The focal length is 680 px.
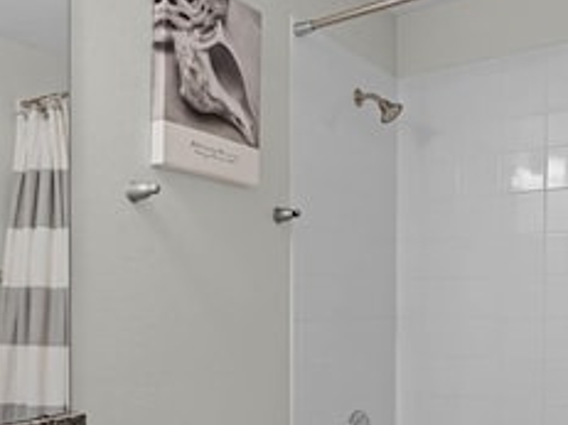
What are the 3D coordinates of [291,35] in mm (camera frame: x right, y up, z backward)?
(11, 546, -2274)

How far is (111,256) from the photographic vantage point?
154cm

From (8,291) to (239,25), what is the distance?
3.50ft

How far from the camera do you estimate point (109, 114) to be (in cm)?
157

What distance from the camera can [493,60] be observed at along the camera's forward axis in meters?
2.78

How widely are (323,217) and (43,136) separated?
3.92 ft

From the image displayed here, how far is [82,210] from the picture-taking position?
148 centimetres

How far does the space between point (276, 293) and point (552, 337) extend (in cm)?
111

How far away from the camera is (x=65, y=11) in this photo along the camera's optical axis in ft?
4.91

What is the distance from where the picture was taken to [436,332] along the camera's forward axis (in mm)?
2755

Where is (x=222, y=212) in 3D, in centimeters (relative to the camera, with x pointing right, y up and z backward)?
(-18, -1, -190)

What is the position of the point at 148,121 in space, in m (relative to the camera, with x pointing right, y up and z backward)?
(-0.34, 0.21, -1.68)

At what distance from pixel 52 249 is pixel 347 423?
1423mm

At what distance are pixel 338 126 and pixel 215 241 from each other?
2.77 feet

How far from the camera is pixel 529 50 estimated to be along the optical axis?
8.88 feet

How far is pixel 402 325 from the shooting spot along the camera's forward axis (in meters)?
2.83

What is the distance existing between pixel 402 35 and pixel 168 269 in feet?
5.67

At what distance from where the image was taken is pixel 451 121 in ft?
9.33
